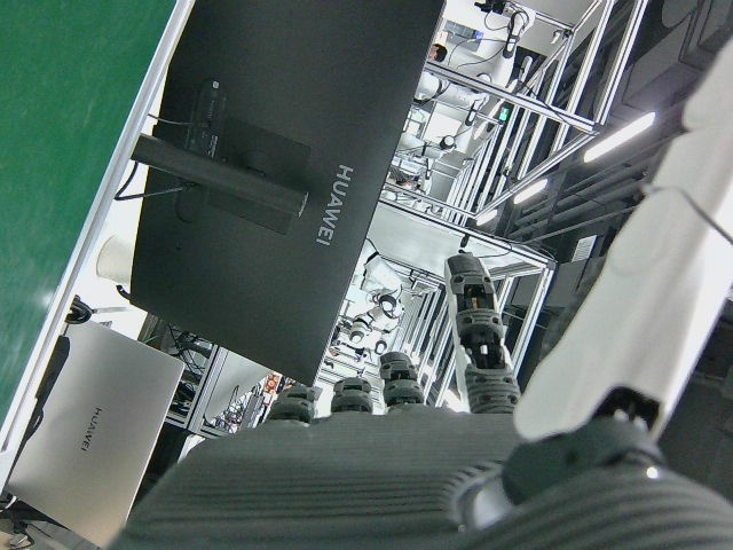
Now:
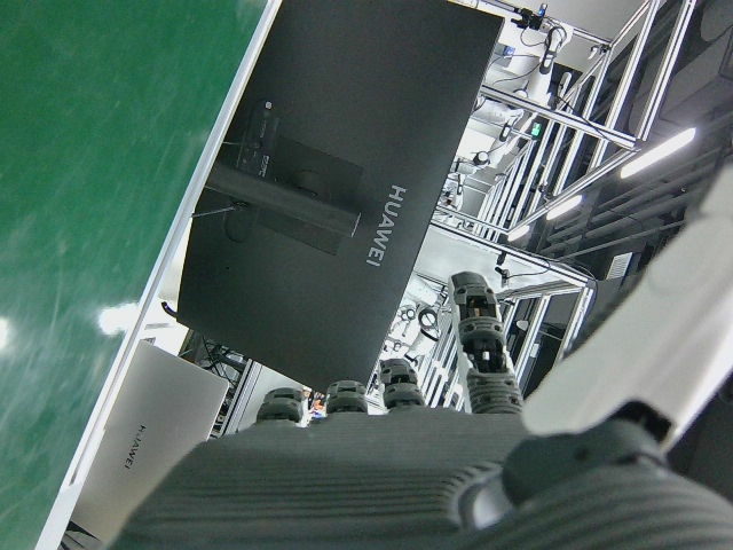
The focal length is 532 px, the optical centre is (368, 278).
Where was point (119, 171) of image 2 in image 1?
[28, 140]
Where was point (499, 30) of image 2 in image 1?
[441, 11]
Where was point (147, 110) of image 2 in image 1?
[55, 81]
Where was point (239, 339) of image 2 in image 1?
[196, 321]
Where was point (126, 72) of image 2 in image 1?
[27, 42]
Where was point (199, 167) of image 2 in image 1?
[122, 141]
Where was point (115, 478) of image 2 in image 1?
[71, 461]
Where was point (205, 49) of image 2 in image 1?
[118, 22]
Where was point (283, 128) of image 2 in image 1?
[231, 108]
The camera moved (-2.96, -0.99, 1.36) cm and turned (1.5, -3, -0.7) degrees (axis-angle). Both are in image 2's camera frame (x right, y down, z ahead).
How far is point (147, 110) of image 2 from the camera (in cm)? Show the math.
Same point in image 1: (55, 81)
Lens distortion: small
Corrected for the turn = (55, 81) rotated by (-1.5, 3, 0.7) degrees = (96, 99)
Parallax in x = 96 - 147 = -51 px
Pixels from centre = 96 - 368 = -272 px
Depth = (focal length · move right - pixels from centre · move ahead) / parallax = (532 · (-2.96) - (-272) · 1.36) / (-51) = (-1574.72 - (-369.92)) / (-51) = -1204.8 / (-51) = 23.6 cm
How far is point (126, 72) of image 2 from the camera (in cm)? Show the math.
Same point in image 1: (27, 42)
Lens distortion: small
Corrected for the turn = (27, 42) rotated by (-1.5, 3, 0.7) degrees = (71, 62)
Parallax in x = 71 - 126 = -55 px
Pixels from centre = 71 - 368 = -297 px
Depth = (focal length · move right - pixels from centre · move ahead) / parallax = (532 · (-2.96) - (-297) · 1.36) / (-55) = (-1574.72 - (-403.92)) / (-55) = -1170.8 / (-55) = 21.3 cm
